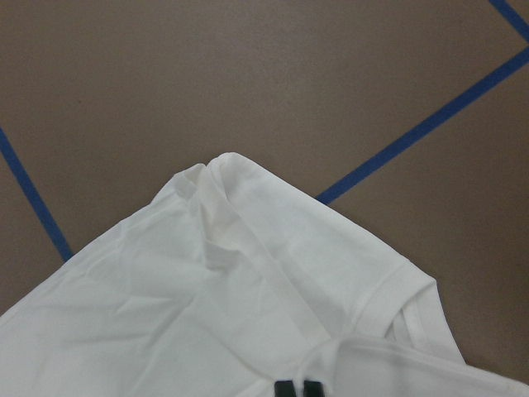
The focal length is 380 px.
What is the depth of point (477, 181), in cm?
28.0
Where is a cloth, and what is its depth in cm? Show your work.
Pixel: (208, 294)
Edge pixels: (52, 275), (426, 275)
Size in pixels = 426 - 52 = 374 px
Physical size ≈ 28.1 cm
Depth = focal length * physical size / size in pixels = 380 * 28.1 / 374 = 28.6 cm
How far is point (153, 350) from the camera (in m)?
0.281
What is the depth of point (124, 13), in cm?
33.1
